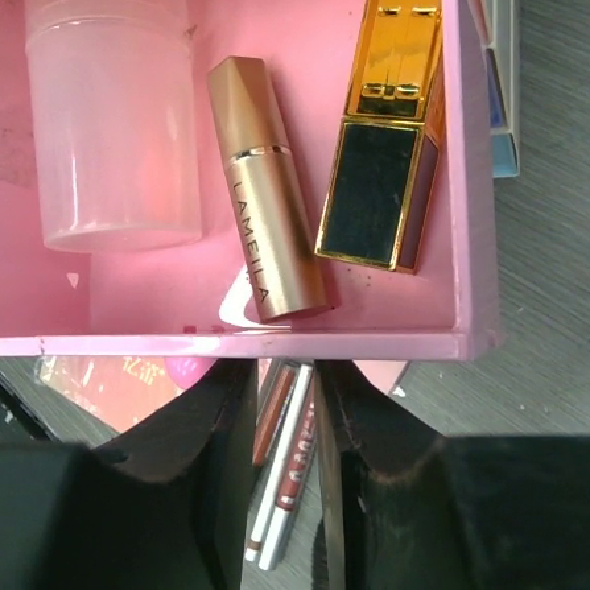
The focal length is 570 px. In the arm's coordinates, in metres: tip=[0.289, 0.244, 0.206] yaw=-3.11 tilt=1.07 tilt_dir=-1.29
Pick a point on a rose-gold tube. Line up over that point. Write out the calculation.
Rose-gold tube: pixel (275, 236)
Where the gripper would land: (282, 349)
Error right in the image ≈ -0.001 m
Error up in the image ≈ 0.029 m
Image right, in the arm's axes = (cos(yaw), sin(yaw)) = (cos(-3.11), sin(-3.11)) = (-1.000, -0.032)
Image up, in the arm's axes = (-sin(yaw), cos(yaw)) = (0.032, -1.000)
Move = error right × image right + error up × image up = -0.001 × (-1.000, -0.032) + 0.029 × (0.032, -1.000) = (0.002, -0.029) m
Target = tip + move = (0.289, 0.244) + (0.002, -0.029) = (0.291, 0.215) m
Distance to move = √(0.002² + (-0.029)²) = 0.029 m
Lined up before the move (within 0.02 m)? 0.029 ≥ 0.02, so no
